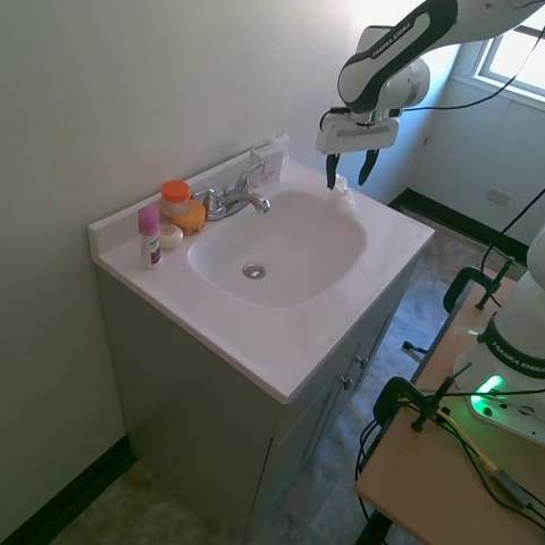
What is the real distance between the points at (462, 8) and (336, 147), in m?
0.383
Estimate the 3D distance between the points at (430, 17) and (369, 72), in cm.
13.1
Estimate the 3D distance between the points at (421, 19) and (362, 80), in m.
0.134
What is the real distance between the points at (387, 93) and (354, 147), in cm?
20.6
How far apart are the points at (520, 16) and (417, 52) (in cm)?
14.2
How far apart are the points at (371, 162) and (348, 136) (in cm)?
11.8
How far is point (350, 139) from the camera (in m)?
0.985
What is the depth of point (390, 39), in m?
0.719
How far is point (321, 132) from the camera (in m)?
0.962
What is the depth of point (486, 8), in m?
0.623
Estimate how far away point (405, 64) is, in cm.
72.4
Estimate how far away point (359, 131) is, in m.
0.985
